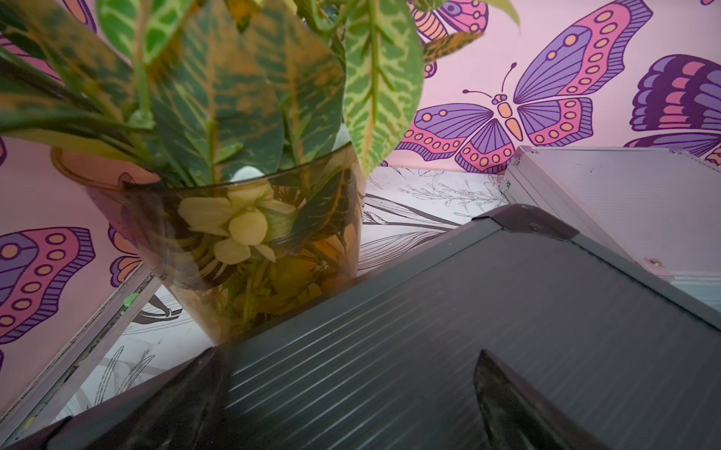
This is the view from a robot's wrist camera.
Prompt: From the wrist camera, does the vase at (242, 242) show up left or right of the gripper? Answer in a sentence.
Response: The lateral correction needed for the vase at (242, 242) is to the left.

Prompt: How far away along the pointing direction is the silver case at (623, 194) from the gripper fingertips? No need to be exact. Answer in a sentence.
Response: For the fingertips to be even with the silver case at (623, 194), the arm must advance 7 inches.

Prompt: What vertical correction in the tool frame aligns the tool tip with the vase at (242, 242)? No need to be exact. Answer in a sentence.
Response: In the end effector frame, the vertical misalignment between the approach axis and the vase at (242, 242) is 1 inch up.

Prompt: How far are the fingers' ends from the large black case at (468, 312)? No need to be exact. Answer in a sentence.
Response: Distance from the claw tips to the large black case at (468, 312) is estimated at 3 inches.

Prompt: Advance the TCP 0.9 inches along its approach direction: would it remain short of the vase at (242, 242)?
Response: Yes

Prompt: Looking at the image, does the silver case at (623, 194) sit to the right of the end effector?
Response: Yes

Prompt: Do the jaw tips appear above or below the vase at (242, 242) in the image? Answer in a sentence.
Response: In the image, the jaw tips are below the vase at (242, 242).

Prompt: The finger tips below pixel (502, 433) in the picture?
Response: No.

